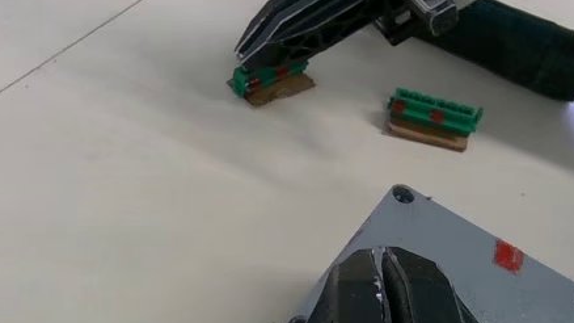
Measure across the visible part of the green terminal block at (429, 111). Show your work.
Physical size ≈ 4.7 cm
Endpoints: (390, 102), (478, 124)
Apparent size = √((478 - 390)² + (124 - 102)²) = 91 px
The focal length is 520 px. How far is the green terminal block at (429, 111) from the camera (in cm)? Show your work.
Distance = focal length × physical size / apparent size = 520 × 4.7 / 91 = 26.9 cm
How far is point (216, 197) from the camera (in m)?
0.231
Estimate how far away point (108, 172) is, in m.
0.229
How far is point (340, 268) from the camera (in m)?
0.083
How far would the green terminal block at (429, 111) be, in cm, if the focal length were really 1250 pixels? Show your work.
Distance = focal length × physical size / apparent size = 1250 × 4.7 / 91 = 64.6 cm
